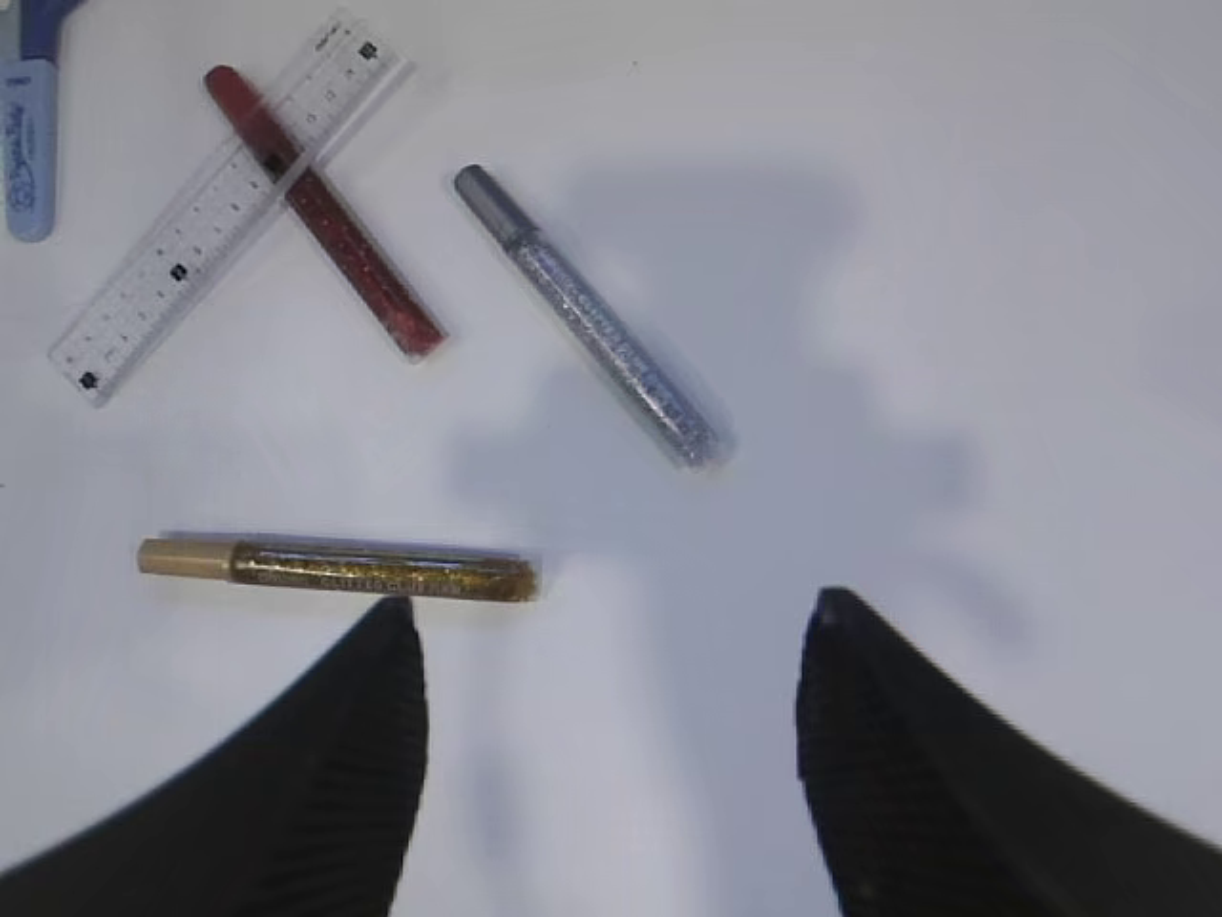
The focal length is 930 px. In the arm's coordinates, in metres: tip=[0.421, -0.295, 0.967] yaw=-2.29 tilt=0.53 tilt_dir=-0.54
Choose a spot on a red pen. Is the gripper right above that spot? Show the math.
Red pen: pixel (325, 213)
Spot straight below the gripper: (655, 555)
Error right in the picture ~ -0.111 m
Error up in the picture ~ 0.117 m
Picture right, in the arm's axes = (cos(yaw), sin(yaw)) = (cos(-2.29), sin(-2.29)) = (-0.659, -0.752)
Picture up, in the arm's axes = (-sin(yaw), cos(yaw)) = (0.752, -0.659)
Move = error right * picture right + error up * picture up = -0.111 * (-0.659, -0.752) + 0.117 * (0.752, -0.659) = (0.161, 0.006) m
New position = tip + move = (0.421, -0.295) + (0.161, 0.006) = (0.582, -0.289) m
Distance to move = sqrt(0.161**2 + 0.006**2) = 0.161 m
Lined up (within 0.02 m)? 0.161 >= 0.02, so no
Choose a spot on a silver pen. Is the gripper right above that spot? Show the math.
Silver pen: pixel (594, 318)
Spot straight below the gripper: (655, 555)
Error right in the picture ~ -0.019 m
Error up in the picture ~ 0.078 m
Picture right, in the arm's axes = (cos(yaw), sin(yaw)) = (cos(-2.29), sin(-2.29)) = (-0.659, -0.752)
Picture up, in the arm's axes = (-sin(yaw), cos(yaw)) = (0.752, -0.659)
Move = error right * picture right + error up * picture up = -0.019 * (-0.659, -0.752) + 0.078 * (0.752, -0.659) = (0.071, -0.037) m
New position = tip + move = (0.421, -0.295) + (0.071, -0.037) = (0.492, -0.332) m
Distance to move = sqrt(0.071**2 + (-0.037)**2) = 0.080 m
Lined up (within 0.02 m)? 0.080 >= 0.02, so no
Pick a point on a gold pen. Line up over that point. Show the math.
Gold pen: pixel (337, 568)
Spot straight below the gripper: (655, 555)
Error right in the picture ~ -0.102 m
Error up in the picture ~ -0.002 m
Picture right, in the arm's axes = (cos(yaw), sin(yaw)) = (cos(-2.29), sin(-2.29)) = (-0.659, -0.752)
Picture up, in the arm's axes = (-sin(yaw), cos(yaw)) = (0.752, -0.659)
Move = error right * picture right + error up * picture up = -0.102 * (-0.659, -0.752) + (-0.002) * (0.752, -0.659) = (0.066, 0.078) m
New position = tip + move = (0.421, -0.295) + (0.066, 0.078) = (0.487, -0.217) m
Distance to move = sqrt(0.066**2 + 0.078**2) = 0.102 m
Lined up before the move (within 0.02 m)? 0.102 >= 0.02, so no
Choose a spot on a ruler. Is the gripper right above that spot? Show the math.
Ruler: pixel (230, 201)
Spot straight below the gripper: (655, 555)
Error right in the picture ~ -0.146 m
Error up in the picture ~ 0.123 m
Picture right, in the arm's axes = (cos(yaw), sin(yaw)) = (cos(-2.29), sin(-2.29)) = (-0.659, -0.752)
Picture up, in the arm's axes = (-sin(yaw), cos(yaw)) = (0.752, -0.659)
Move = error right * picture right + error up * picture up = -0.146 * (-0.659, -0.752) + 0.123 * (0.752, -0.659) = (0.189, 0.029) m
New position = tip + move = (0.421, -0.295) + (0.189, 0.029) = (0.610, -0.266) m
Distance to move = sqrt(0.189**2 + 0.029**2) = 0.191 m
Lined up (within 0.02 m)? 0.191 >= 0.02, so no
